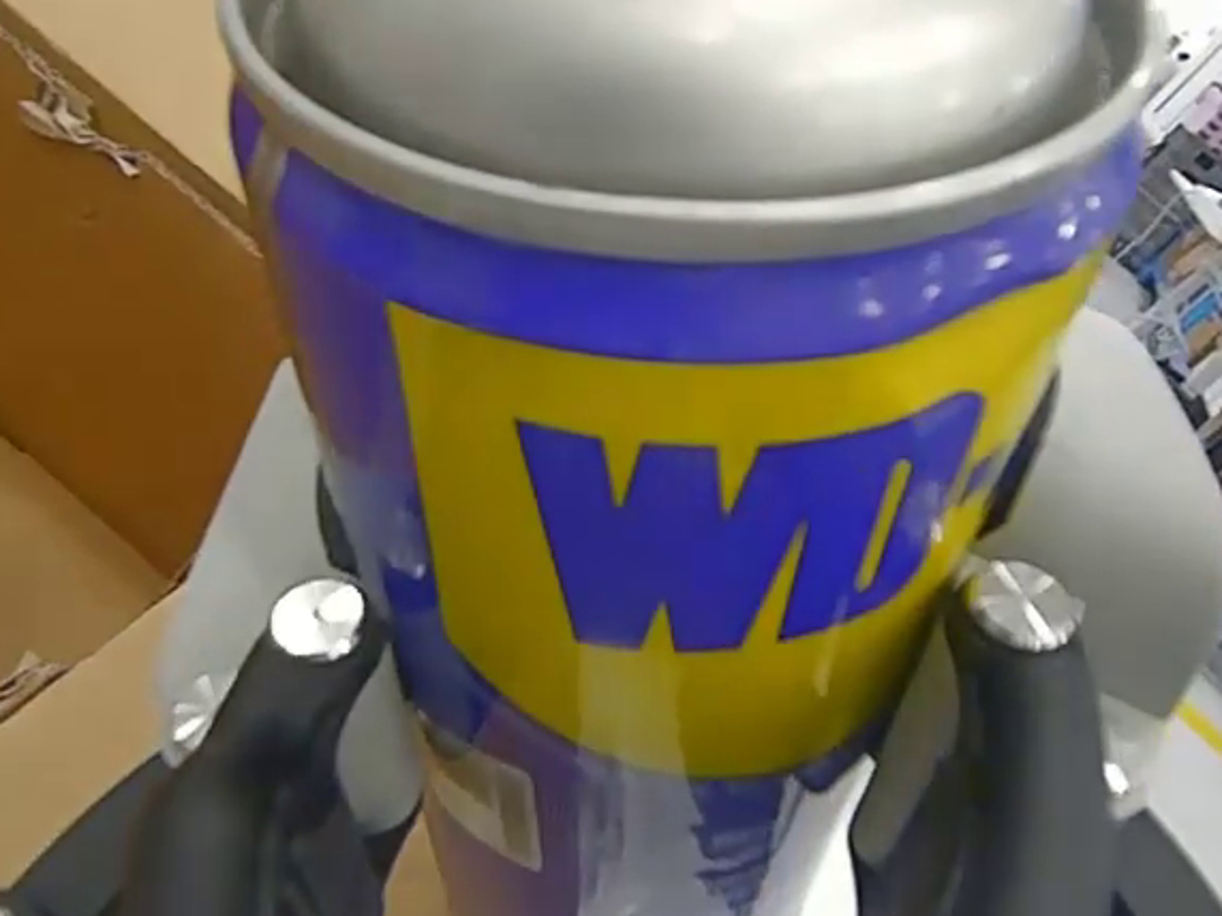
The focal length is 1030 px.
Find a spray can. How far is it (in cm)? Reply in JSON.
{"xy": [690, 148], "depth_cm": 5.7}
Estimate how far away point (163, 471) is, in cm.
36.8
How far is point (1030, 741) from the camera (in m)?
0.076
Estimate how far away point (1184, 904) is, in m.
0.076
